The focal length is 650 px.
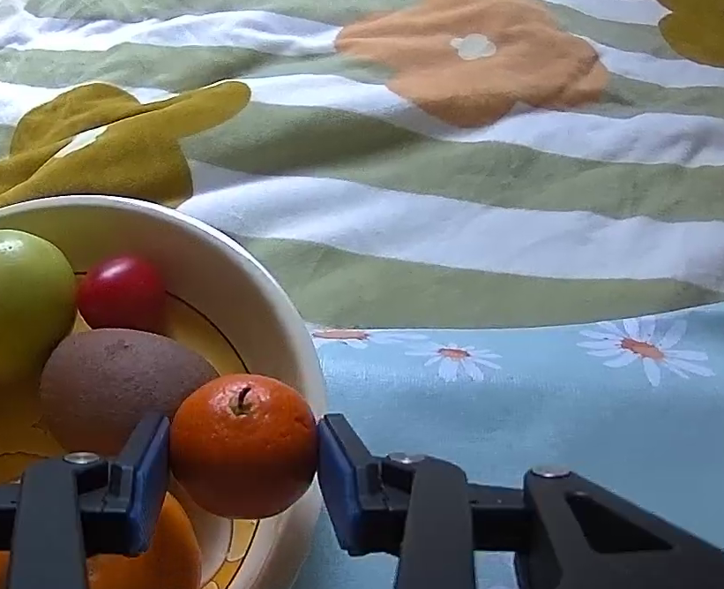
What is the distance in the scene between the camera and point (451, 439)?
230mm

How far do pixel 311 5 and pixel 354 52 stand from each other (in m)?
0.114

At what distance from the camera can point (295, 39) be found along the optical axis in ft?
2.231

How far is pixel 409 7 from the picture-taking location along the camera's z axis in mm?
719

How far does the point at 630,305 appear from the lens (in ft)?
1.556

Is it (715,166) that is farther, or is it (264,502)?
(715,166)

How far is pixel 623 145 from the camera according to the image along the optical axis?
58.7 centimetres

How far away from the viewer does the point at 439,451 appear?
227mm

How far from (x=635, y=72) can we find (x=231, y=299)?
61.3 cm

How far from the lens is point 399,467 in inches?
4.07

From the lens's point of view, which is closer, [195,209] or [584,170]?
[195,209]

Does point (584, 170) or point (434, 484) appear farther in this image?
point (584, 170)

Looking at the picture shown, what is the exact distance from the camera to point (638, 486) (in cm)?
22.0

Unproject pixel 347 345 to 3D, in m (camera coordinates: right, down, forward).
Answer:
(-0.005, 0.020, 0.260)

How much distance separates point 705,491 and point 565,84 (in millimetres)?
510

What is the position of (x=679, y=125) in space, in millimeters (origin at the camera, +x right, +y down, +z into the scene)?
(326, -162, 593)

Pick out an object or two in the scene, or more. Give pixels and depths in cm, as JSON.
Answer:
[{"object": "kiwi", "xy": [123, 378], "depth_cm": 19.2}, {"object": "small orange", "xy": [244, 446], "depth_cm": 12.8}, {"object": "cream bowl", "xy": [282, 303], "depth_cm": 21.6}, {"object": "flowered striped quilt", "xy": [317, 82], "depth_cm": 60.9}, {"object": "cherry tomato", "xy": [123, 281], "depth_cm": 22.2}]

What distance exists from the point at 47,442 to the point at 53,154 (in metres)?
0.439
